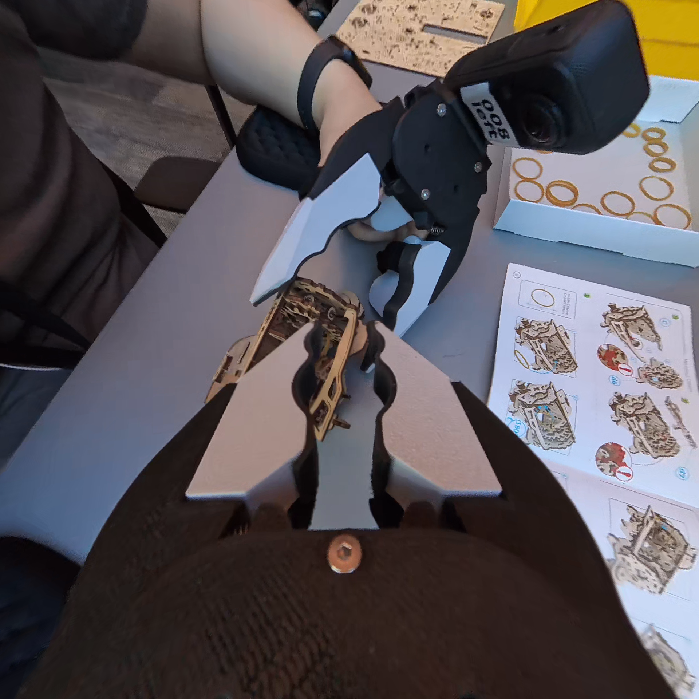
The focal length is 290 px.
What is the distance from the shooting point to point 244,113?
142.4 cm

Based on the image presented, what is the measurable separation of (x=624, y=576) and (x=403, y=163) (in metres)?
0.273

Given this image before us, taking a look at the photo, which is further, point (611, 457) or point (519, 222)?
point (519, 222)

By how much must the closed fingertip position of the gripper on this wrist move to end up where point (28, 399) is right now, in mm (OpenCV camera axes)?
(-259, 54, 85)

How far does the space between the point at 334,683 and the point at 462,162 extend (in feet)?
0.723

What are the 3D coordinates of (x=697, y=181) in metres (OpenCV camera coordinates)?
(0.316, -0.152, 0.266)

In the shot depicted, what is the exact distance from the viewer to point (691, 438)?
0.196 meters

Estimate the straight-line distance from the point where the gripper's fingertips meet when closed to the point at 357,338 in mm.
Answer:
44

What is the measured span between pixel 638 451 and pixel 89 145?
2.098 metres

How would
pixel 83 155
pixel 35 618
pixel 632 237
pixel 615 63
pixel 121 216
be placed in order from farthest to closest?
pixel 121 216 > pixel 83 155 > pixel 632 237 > pixel 35 618 > pixel 615 63

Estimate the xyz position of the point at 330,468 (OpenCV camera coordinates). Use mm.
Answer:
(-13, 83, 205)

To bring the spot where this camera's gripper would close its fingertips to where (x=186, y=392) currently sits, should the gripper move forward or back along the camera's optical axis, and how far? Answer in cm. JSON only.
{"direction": "forward", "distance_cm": 7.4}

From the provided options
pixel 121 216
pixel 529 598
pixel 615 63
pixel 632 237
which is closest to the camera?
pixel 529 598

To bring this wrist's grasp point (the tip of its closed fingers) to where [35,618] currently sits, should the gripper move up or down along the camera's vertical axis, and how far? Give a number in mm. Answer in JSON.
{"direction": "down", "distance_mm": 165}

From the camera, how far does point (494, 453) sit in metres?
0.072

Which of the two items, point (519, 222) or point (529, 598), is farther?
point (519, 222)

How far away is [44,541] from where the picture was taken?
0.196 metres

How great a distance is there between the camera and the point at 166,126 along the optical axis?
4.605 feet

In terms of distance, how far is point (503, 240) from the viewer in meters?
0.264

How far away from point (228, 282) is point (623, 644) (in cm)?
28.0

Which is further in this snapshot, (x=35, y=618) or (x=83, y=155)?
(x=83, y=155)

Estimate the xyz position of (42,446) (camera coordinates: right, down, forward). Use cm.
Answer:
(-22.6, 7.1, 21.6)

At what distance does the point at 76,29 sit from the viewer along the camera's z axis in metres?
0.247

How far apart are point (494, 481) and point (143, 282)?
1.000 ft

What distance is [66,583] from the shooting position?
0.176 meters

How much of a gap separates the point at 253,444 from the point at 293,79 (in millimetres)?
317

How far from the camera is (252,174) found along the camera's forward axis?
0.299 metres
